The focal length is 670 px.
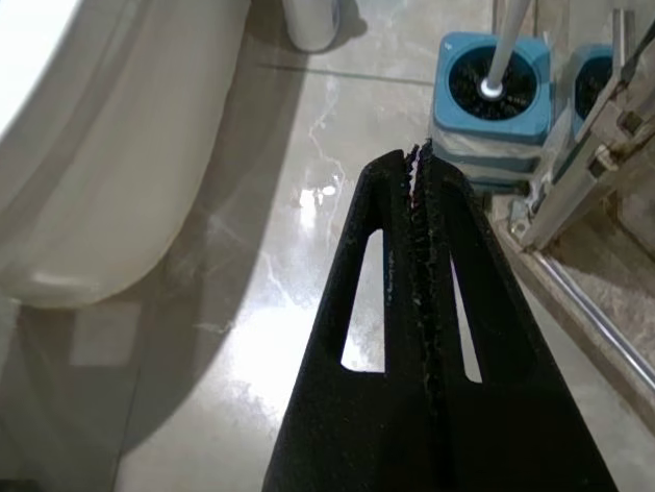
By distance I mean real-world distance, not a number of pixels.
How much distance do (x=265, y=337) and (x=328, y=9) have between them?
35.4cm

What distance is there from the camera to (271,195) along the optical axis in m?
0.733

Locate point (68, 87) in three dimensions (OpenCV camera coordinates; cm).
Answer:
(-14.1, -8.7, 36.4)

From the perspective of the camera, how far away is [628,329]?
611 millimetres

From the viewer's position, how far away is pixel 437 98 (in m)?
0.562

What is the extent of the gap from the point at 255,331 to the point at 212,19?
0.316 meters

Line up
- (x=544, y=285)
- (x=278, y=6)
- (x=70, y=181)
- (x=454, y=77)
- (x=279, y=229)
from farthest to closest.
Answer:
(x=278, y=6) > (x=279, y=229) > (x=544, y=285) > (x=454, y=77) > (x=70, y=181)

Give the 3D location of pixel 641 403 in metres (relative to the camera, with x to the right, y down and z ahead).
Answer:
(0.289, 0.145, 0.615)

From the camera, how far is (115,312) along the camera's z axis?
0.715 metres

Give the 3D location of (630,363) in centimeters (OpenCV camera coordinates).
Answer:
(27.5, 10.6, 60.6)

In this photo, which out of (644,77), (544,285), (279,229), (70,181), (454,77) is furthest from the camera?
(279,229)

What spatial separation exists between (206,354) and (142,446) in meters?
0.107

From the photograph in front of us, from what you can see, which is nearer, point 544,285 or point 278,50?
point 544,285

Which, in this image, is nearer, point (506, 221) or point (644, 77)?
point (644, 77)

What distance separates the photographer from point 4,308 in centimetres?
72.1

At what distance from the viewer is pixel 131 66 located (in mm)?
459

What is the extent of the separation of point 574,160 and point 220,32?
1.266ft

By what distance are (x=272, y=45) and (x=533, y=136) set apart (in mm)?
364

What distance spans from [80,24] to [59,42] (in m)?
0.018

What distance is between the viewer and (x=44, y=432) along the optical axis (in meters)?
0.688

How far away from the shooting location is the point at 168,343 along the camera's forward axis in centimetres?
70.2

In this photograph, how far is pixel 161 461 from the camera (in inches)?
26.42

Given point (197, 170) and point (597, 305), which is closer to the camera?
point (597, 305)
